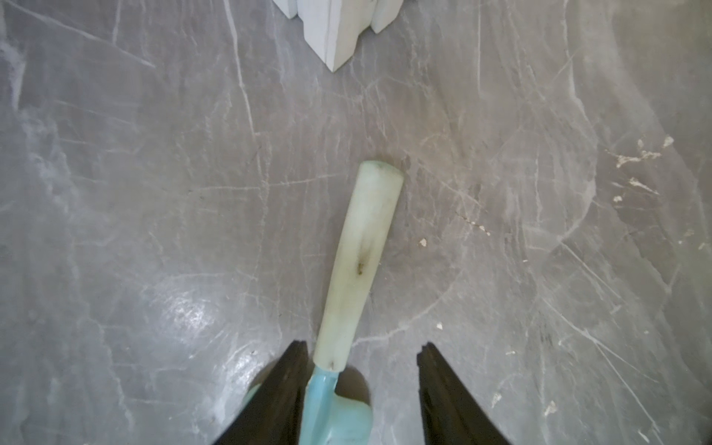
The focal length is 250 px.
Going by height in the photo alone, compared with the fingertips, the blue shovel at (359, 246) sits higher.
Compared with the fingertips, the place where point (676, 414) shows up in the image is lower.
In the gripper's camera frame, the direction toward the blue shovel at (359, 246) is up.
